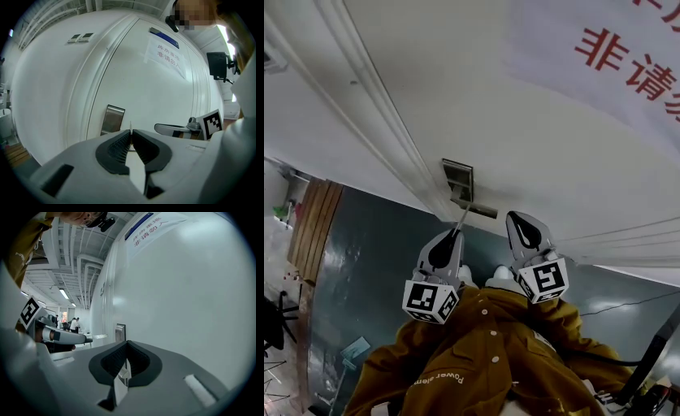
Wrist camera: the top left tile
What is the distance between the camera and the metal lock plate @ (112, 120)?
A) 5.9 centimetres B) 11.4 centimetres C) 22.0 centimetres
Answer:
C) 22.0 centimetres
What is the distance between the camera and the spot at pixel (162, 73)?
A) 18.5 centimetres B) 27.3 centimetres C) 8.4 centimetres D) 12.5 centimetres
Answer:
B) 27.3 centimetres
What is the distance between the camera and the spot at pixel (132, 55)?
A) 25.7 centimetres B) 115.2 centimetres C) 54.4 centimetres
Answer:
A) 25.7 centimetres
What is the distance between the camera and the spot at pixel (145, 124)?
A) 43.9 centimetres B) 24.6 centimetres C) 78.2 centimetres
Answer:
B) 24.6 centimetres
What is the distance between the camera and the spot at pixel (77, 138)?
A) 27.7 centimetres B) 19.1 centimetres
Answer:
B) 19.1 centimetres
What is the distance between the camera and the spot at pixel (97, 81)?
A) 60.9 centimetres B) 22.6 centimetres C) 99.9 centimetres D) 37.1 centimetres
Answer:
B) 22.6 centimetres
